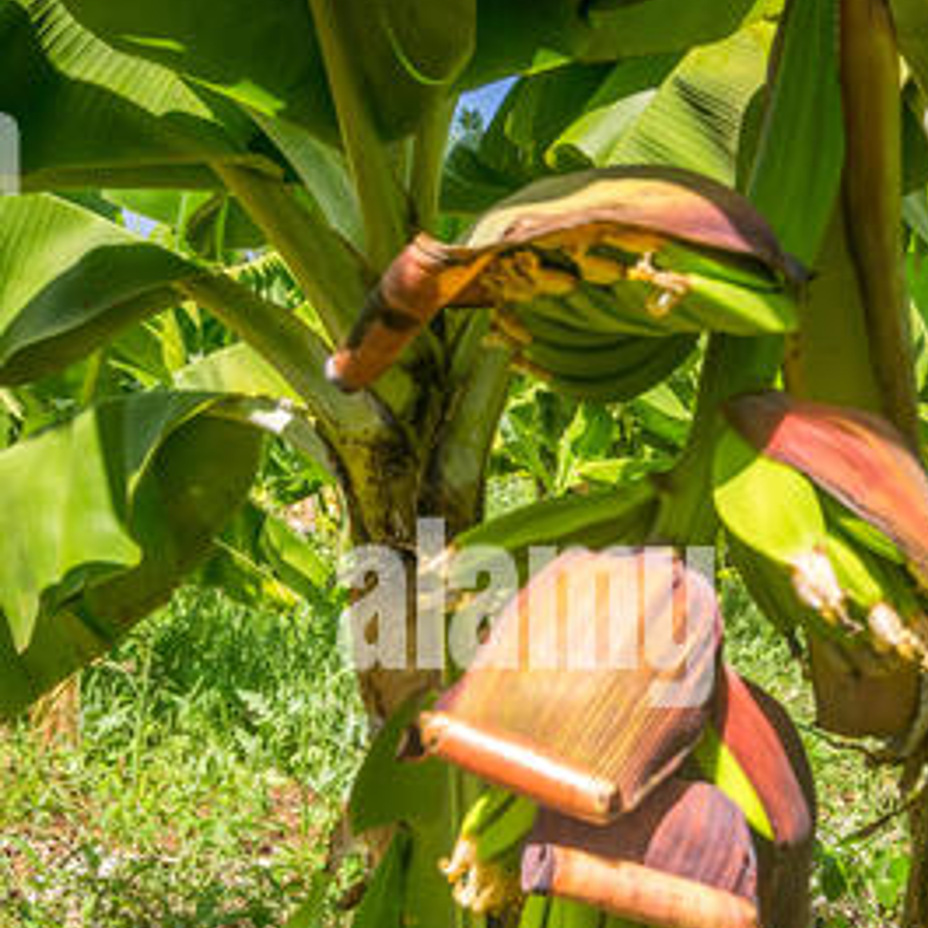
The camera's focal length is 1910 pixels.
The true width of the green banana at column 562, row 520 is 0.03 m.
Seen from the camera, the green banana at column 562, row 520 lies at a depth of 1.15 m.
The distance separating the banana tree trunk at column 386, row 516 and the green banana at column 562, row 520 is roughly 0.63 m.
